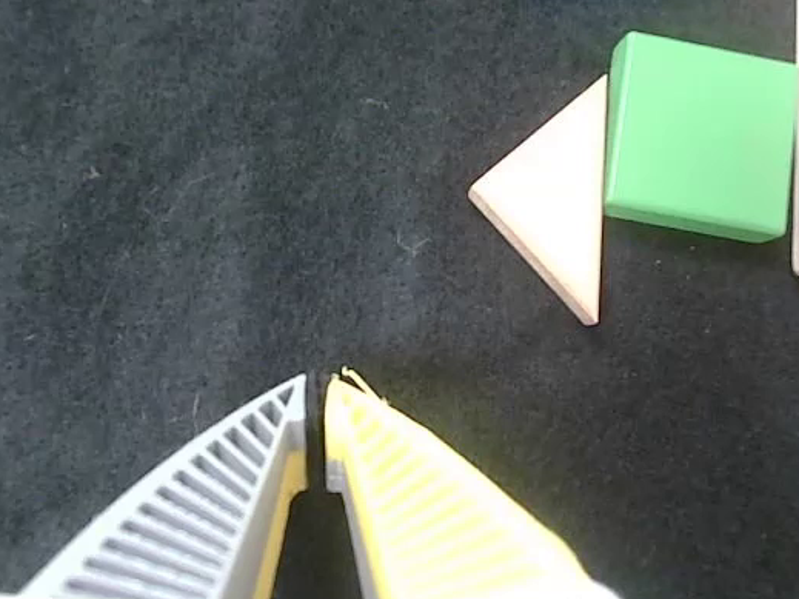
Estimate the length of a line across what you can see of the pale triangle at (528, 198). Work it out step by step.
Real size: about 2.6 cm
Edges: (468, 197), (600, 201)
Size in pixels = sqrt((600 - 468)^2 + (201 - 197)^2) = 132 px
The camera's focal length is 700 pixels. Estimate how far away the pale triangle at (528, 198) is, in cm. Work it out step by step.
Depth = focal length * real size / size in pixels = 700 * 2.6 / 132 = 13.8 cm
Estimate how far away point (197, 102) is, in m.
0.141
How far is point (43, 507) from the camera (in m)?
0.135
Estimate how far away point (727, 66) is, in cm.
13.7
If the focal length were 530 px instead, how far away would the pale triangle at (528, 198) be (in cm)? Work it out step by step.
Depth = focal length * real size / size in pixels = 530 * 2.6 / 132 = 10.4 cm
